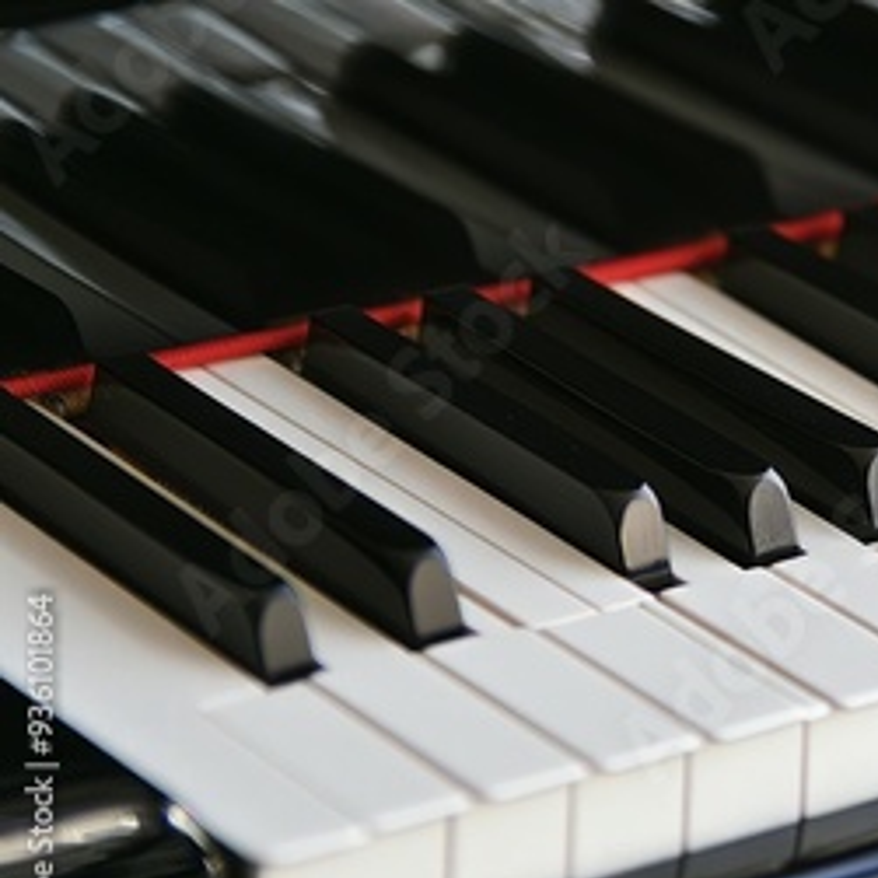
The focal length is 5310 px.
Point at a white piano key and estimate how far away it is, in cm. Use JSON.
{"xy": [428, 480], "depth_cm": 98.8}
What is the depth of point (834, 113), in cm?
110.9
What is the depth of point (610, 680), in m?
0.917
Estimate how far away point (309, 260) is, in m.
1.035
